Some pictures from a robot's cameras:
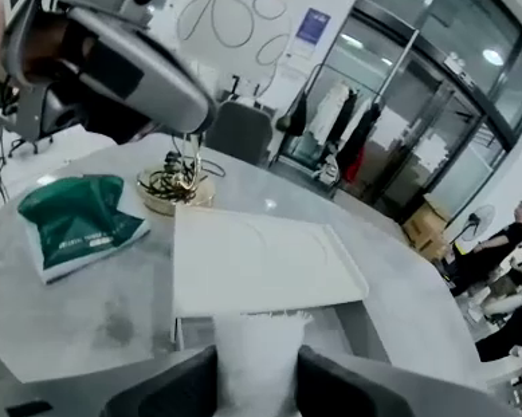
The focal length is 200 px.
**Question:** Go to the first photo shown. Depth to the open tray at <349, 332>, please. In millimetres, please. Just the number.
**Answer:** 241

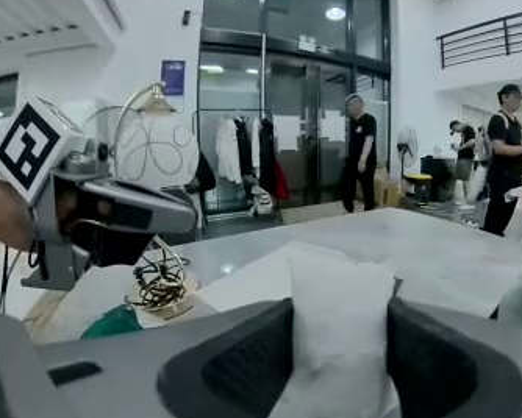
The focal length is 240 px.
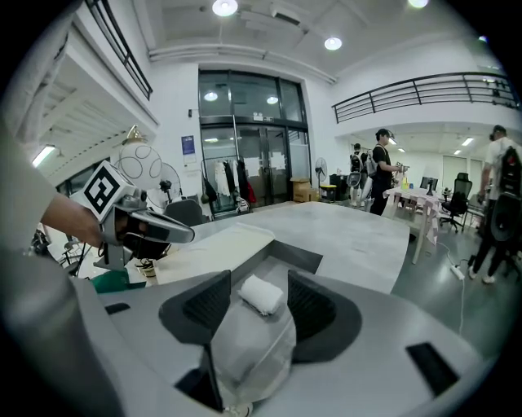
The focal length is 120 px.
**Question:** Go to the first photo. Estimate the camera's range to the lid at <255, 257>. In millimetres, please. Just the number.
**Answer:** 215

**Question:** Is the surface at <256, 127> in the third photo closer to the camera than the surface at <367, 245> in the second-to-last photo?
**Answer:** No.

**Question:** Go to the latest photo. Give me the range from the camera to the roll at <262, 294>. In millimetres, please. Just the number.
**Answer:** 172

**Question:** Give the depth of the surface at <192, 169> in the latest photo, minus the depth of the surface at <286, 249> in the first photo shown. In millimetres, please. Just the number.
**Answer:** 2301

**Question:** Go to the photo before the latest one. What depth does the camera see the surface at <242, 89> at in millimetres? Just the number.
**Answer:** 3168

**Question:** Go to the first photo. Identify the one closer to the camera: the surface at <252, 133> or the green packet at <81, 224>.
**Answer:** green packet at <81, 224>

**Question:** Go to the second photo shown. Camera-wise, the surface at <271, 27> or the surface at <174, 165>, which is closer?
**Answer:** surface at <174, 165>

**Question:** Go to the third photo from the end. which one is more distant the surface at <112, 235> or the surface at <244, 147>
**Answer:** surface at <244, 147>

